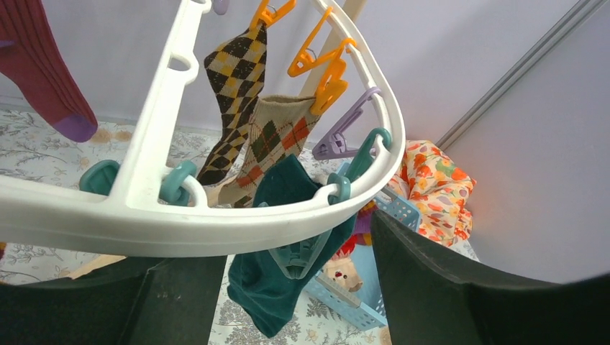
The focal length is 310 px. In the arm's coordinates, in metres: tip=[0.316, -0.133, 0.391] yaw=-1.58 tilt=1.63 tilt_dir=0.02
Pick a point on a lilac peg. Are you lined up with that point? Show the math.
Lilac peg: pixel (335, 143)
Where the gripper would land if it went straight down: (302, 214)
Gap right in the picture ~ 0.032 m
Gap up in the picture ~ 0.085 m
Picture right, in the arm's axes = (cos(yaw), sin(yaw)) = (cos(-1.58), sin(-1.58)) = (-0.009, -1.000)
Picture up, in the arm's axes = (-sin(yaw), cos(yaw)) = (1.000, -0.009)
Move = gap right * picture right + gap up * picture up = 0.032 * (-0.009, -1.000) + 0.085 * (1.000, -0.009) = (0.085, -0.033) m
Goal = tip + move = (0.316, -0.133) + (0.085, -0.033) = (0.401, -0.166) m
Distance to move = sqrt(0.085**2 + (-0.033)**2) = 0.091 m
Lined up (within 0.02 m)? 0.091 >= 0.02, so no
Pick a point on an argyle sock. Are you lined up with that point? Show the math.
Argyle sock: pixel (234, 65)
Where the gripper would land if it went straight down: (302, 214)
Gap right in the picture ~ -0.056 m
Gap up in the picture ~ 0.235 m
Picture right, in the arm's axes = (cos(yaw), sin(yaw)) = (cos(-1.58), sin(-1.58)) = (-0.009, -1.000)
Picture up, in the arm's axes = (-sin(yaw), cos(yaw)) = (1.000, -0.009)
Move = gap right * picture right + gap up * picture up = -0.056 * (-0.009, -1.000) + 0.235 * (1.000, -0.009) = (0.236, 0.054) m
Goal = tip + move = (0.316, -0.133) + (0.236, 0.054) = (0.552, -0.079) m
Distance to move = sqrt(0.236**2 + 0.054**2) = 0.242 m
Lined up (within 0.02 m)? 0.242 >= 0.02, so no
